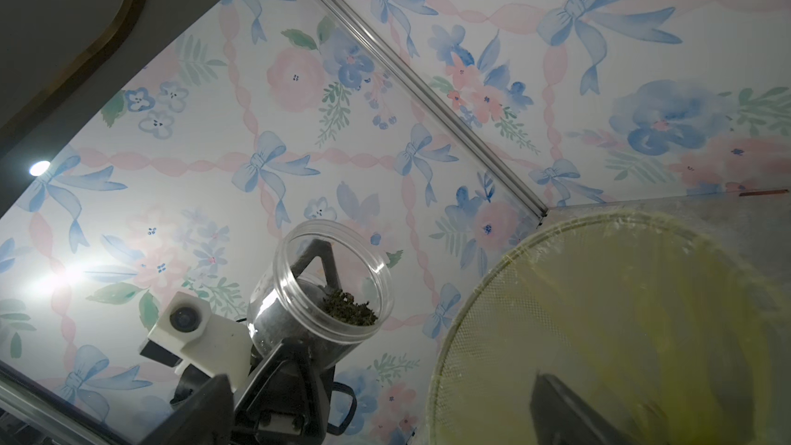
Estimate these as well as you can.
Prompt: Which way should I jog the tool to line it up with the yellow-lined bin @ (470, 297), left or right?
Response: right

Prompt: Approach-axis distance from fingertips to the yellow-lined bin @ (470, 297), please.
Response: ~235 mm

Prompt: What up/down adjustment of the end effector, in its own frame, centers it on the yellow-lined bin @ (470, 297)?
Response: down 165 mm

